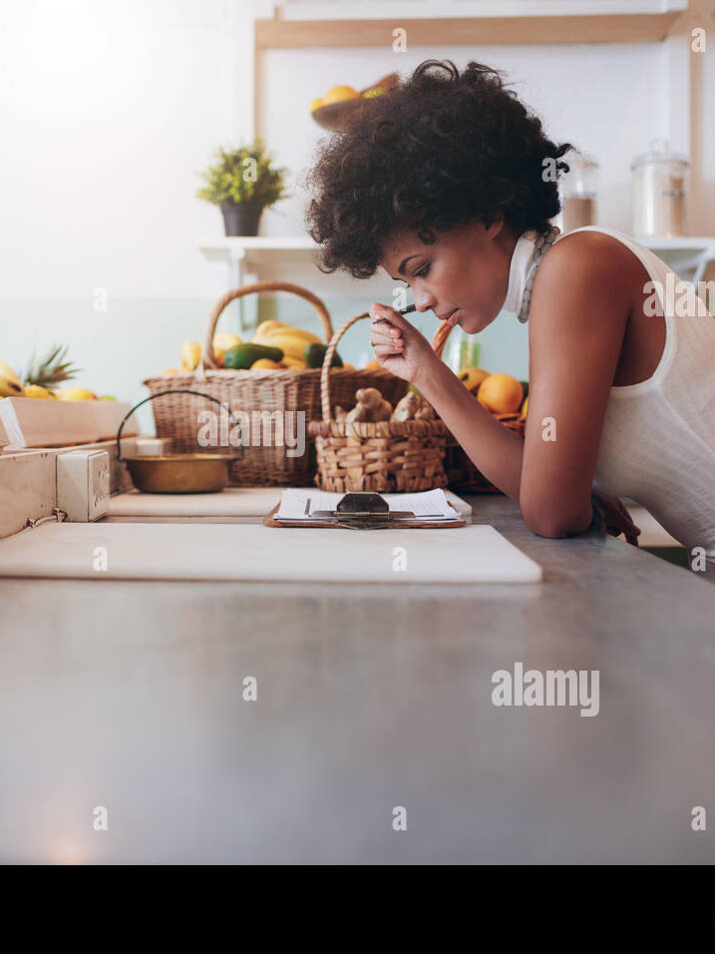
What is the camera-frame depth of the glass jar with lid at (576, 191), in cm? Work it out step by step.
Edges: (572, 151), (568, 232)
Actual size across the view ≈ 19.3 cm
Size in pixels = sqrt((572 - 568)^2 + (232 - 151)^2) = 81 px
Focal length ≈ 790 px
Distance from the camera = focal length * actual size / size in pixels = 790 * 19.3 / 81 = 188.2 cm
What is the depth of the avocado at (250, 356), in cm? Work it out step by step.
Edges: (223, 357), (284, 355)
Actual size across the view ≈ 11.5 cm
Size in pixels = sqrt((284 - 223)^2 + (357 - 355)^2) = 61 px
Distance from the camera = focal length * actual size / size in pixels = 790 * 11.5 / 61 = 148.9 cm
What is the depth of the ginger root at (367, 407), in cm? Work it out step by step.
Edges: (347, 413), (392, 412)
Actual size across the view ≈ 7.1 cm
Size in pixels = sqrt((392 - 347)^2 + (413 - 412)^2) = 45 px
Distance from the camera = focal length * actual size / size in pixels = 790 * 7.1 / 45 = 124.6 cm
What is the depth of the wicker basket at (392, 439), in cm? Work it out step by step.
Edges: (367, 312), (367, 491)
Actual size across the view ≈ 28.0 cm
Size in pixels = 491 - 312 = 179 px
Distance from the camera = focal length * actual size / size in pixels = 790 * 28.0 / 179 = 123.6 cm
